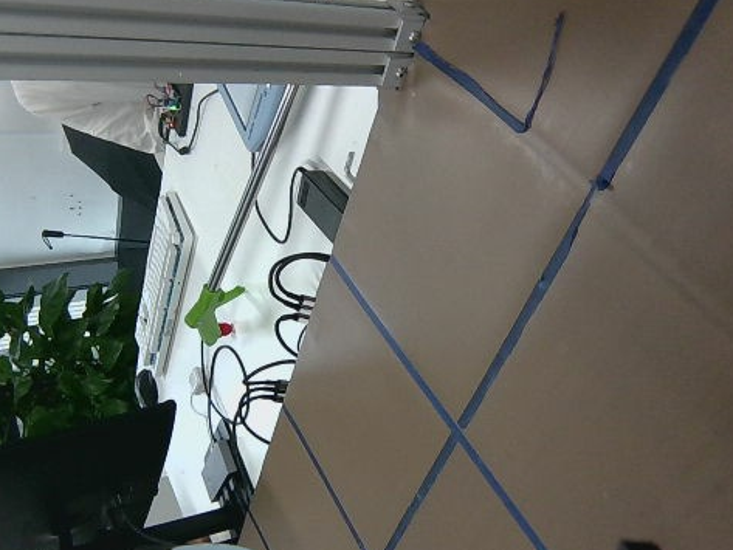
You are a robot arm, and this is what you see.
I want to know how far the spot at pixel [144, 53] is from the camera. Reply in plain English.
The depth of the spot at pixel [144, 53] is 47.6 cm.
What's the depth to the spot at pixel [279, 312]? Reply in plain English.
Looking through the camera, the spot at pixel [279, 312] is about 103.7 cm away.
Who's farther from the camera here, the spot at pixel [368, 386] or the spot at pixel [538, 27]? Reply in plain English.
Out of the spot at pixel [368, 386] and the spot at pixel [538, 27], the one further from the camera is the spot at pixel [368, 386].
From this vantage point, how far off is the spot at pixel [581, 124]? Reply in plain English.
Measured from the camera, the spot at pixel [581, 124] is 47.0 cm away.
how far away is the spot at pixel [301, 285] from the camera in this shot
Reply in plain English.
The spot at pixel [301, 285] sits 97.0 cm from the camera.
Now find how far the spot at pixel [217, 158] is from the spot at pixel [279, 312]. Reply in plain English.
A straight line from the spot at pixel [279, 312] to the spot at pixel [217, 158] would be 29.1 cm long.
